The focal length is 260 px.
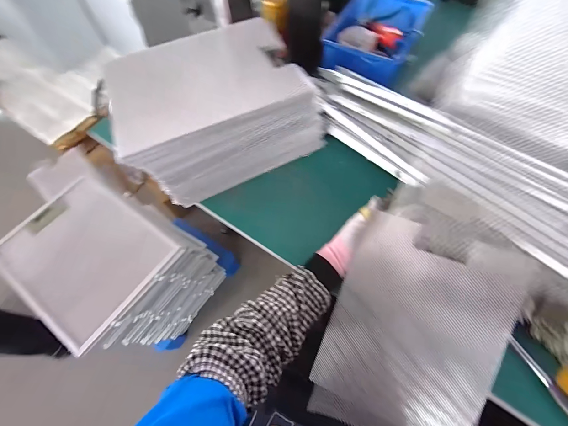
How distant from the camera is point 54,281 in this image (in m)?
0.531

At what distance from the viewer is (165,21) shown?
1.685 metres

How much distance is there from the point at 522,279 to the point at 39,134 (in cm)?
259.3

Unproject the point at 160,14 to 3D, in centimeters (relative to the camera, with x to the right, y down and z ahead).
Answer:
(-77.7, -125.3, 162.6)

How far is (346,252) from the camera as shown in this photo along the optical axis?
44.3 cm

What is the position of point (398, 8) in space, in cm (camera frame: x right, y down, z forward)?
(31.5, -56.0, 70.6)

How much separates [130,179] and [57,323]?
1.043m

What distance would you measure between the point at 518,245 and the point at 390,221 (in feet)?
0.690

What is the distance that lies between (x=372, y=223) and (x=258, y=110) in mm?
267

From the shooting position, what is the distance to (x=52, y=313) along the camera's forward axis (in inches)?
19.15

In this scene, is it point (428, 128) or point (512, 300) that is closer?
point (512, 300)

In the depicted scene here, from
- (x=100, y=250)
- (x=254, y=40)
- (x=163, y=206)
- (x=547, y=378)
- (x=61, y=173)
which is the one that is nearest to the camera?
(x=547, y=378)

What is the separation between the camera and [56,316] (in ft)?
1.597

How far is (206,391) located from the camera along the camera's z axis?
27.0 centimetres

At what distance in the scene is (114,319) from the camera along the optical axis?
19.96 inches

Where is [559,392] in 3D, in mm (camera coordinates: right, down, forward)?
(401, 261, 373)

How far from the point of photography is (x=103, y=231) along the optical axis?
0.571 meters

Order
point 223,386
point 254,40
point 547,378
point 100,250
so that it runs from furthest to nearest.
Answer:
point 100,250 > point 254,40 > point 547,378 > point 223,386

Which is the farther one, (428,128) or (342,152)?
(342,152)

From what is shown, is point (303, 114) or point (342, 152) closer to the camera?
point (303, 114)

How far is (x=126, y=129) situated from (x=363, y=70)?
0.547 m

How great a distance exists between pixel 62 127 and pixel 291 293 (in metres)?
2.448

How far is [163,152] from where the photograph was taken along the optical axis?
0.420 m
